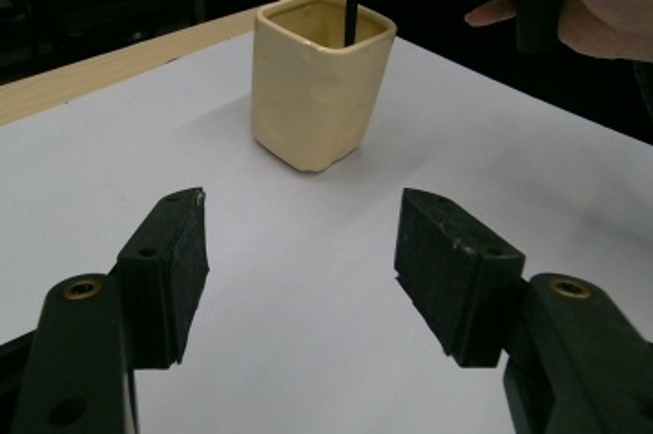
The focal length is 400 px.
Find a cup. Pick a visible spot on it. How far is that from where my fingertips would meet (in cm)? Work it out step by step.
Where the fingertips would meet: pixel (312, 226), depth ≈ 11.2 cm
Cup: pixel (316, 84), depth ≈ 26.6 cm
Ahead = object depth - fingertip depth = 26.6 - 11.2 = 15.4 cm
Right of the fingertips ≈ 1.6 cm
Down from the fingertips ≈ -9.2 cm
Total distance = √(ahead² + right² + down²) = √(15.4² + 1.6² + (-9.2)²) = 18.0 cm
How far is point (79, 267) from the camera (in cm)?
25.8
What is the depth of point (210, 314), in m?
0.244
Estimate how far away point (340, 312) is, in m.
0.251
